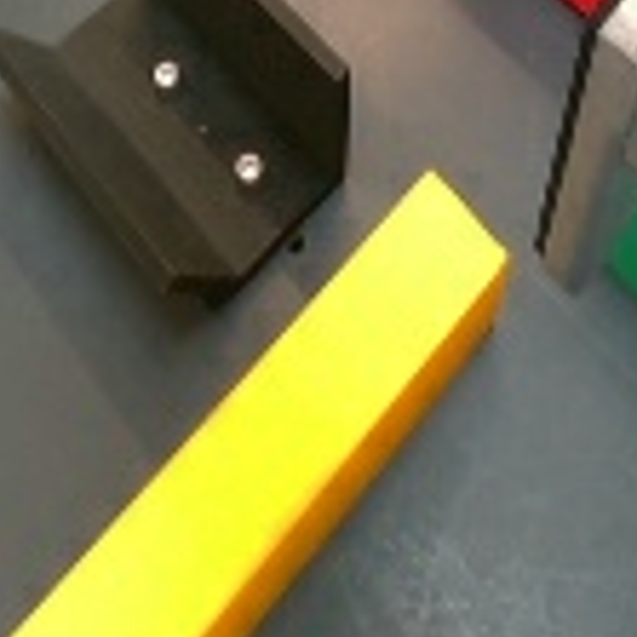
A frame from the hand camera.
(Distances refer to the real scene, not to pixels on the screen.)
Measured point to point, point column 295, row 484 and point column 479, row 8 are 20.2 cm apart.
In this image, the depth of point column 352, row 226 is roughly 35.0 cm.
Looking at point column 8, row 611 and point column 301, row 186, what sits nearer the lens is point column 8, row 611.
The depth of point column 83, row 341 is 33.2 cm.
